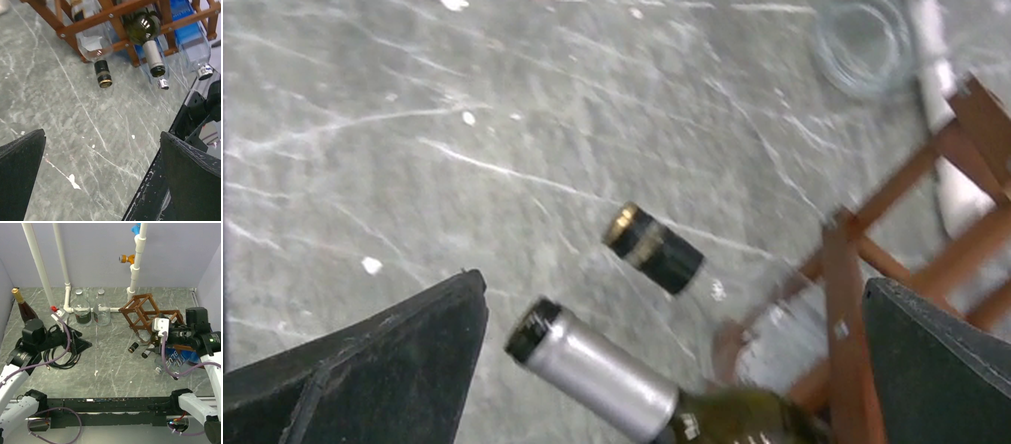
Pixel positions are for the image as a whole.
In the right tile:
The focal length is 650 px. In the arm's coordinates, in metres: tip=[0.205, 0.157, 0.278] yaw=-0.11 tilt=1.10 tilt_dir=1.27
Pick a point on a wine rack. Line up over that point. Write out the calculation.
Wine rack: at (842, 362)
Going straight down, the gripper lands at: (579, 313)
Gap right in the picture ≈ 0.115 m
Gap up in the picture ≈ -0.021 m
Picture right, in the arm's axes = (cos(yaw), sin(yaw)) = (cos(-0.11), sin(-0.11)) = (0.994, -0.110)
Picture up, in the arm's axes = (-sin(yaw), cos(yaw)) = (0.110, 0.994)
Move = gap right * picture right + gap up * picture up = 0.115 * (0.994, -0.110) + (-0.021) * (0.110, 0.994) = (0.112, -0.034) m
Goal = tip + move = (0.205, 0.157) + (0.112, -0.034) = (0.317, 0.123) m
Length of the move = sqrt(0.112^2 + (-0.034)^2) = 0.117 m
Lined up to begin with (within 0.02 m)? 0.117 >= 0.02, so no
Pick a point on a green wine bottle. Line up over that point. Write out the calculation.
Green wine bottle: at (715, 440)
Going straight down, the gripper lands at: (579, 313)
Gap right in the picture ≈ 0.056 m
Gap up in the picture ≈ -0.051 m
Picture right, in the arm's axes = (cos(yaw), sin(yaw)) = (cos(-0.11), sin(-0.11)) = (0.994, -0.110)
Picture up, in the arm's axes = (-sin(yaw), cos(yaw)) = (0.110, 0.994)
Move = gap right * picture right + gap up * picture up = 0.056 * (0.994, -0.110) + (-0.051) * (0.110, 0.994) = (0.050, -0.057) m
Goal = tip + move = (0.205, 0.157) + (0.050, -0.057) = (0.255, 0.100) m
Length of the move = sqrt(0.050^2 + (-0.057)^2) = 0.076 m
Lined up to begin with (within 0.02 m)? 0.076 >= 0.02, so no
